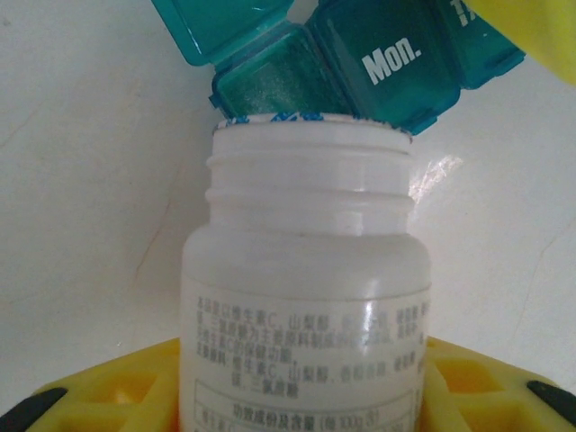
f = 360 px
Input: how far apart the point at <447, 329> and the bottle at <304, 297>
Measure in millimeters. Roughly is fine. Number only.
Output: 111
Input: Tell me the distance between the point at <220, 81> and the point at <101, 371>. Measure in millimeters. Roughly is fine. Number only.
Output: 64
Input: Could you work out the distance between the point at <277, 84> and the point at <454, 186> in millimeters? Roughly is fine. Number only.
Output: 78
